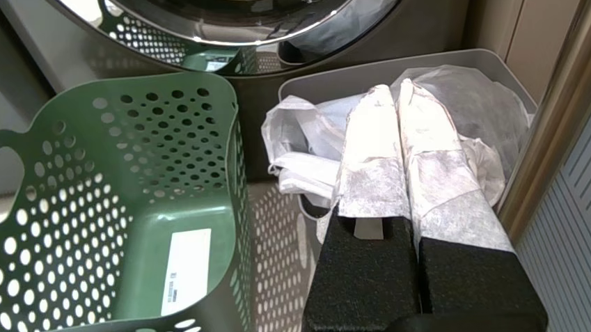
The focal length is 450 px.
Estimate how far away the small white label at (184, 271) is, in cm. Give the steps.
Actual span ~ 7.6 cm
Opposite edges: (166, 269), (208, 275)
Span in the image = sqrt((208 - 166)**2 + (275 - 269)**2) = 42 px
Depth = focal length * actual span / span in the image = 450 * 7.6 / 42 = 81.4 cm
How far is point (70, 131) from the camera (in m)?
0.671
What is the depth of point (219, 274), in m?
0.770
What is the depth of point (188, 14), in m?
0.617
